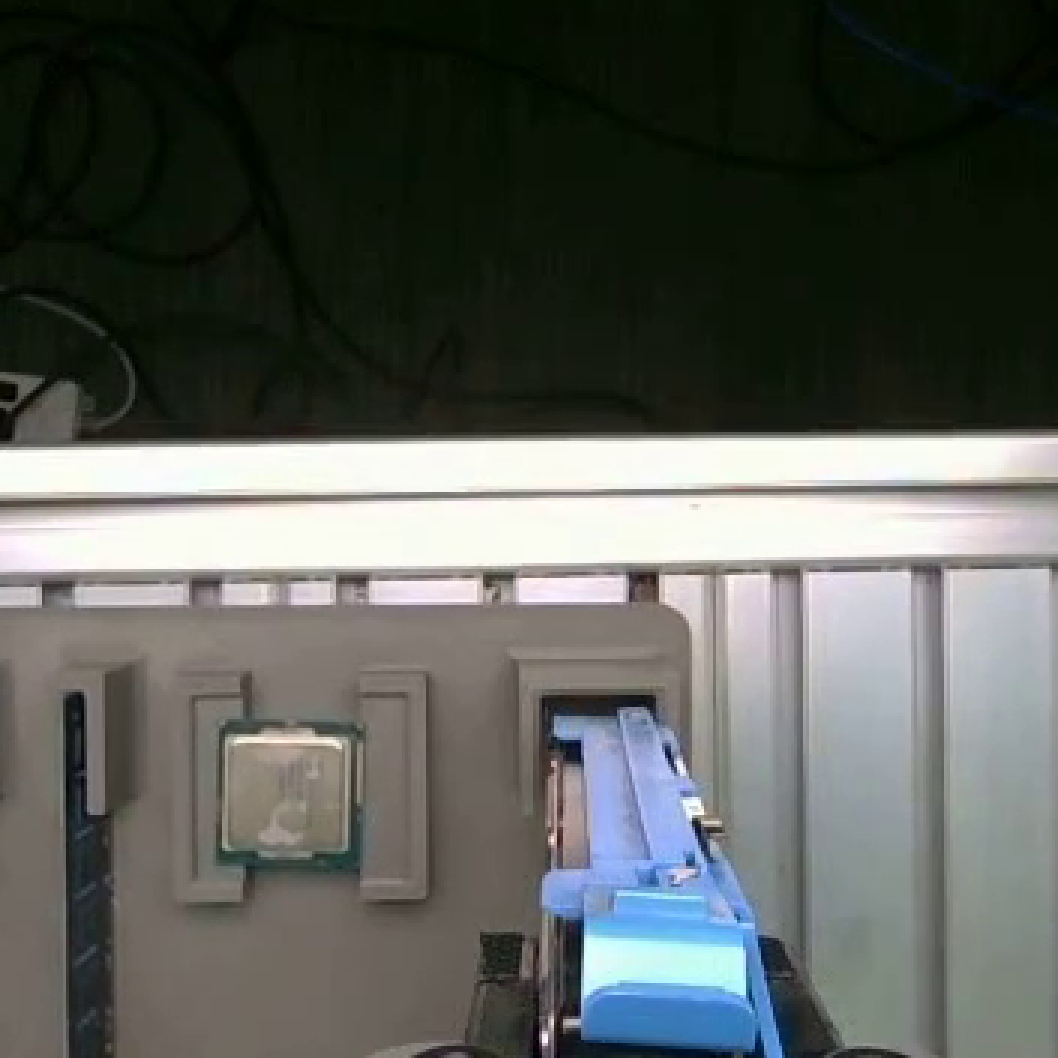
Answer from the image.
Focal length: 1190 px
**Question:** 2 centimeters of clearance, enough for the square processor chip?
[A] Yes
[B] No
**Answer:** B

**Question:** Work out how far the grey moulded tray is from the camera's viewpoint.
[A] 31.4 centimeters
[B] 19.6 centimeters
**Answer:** A

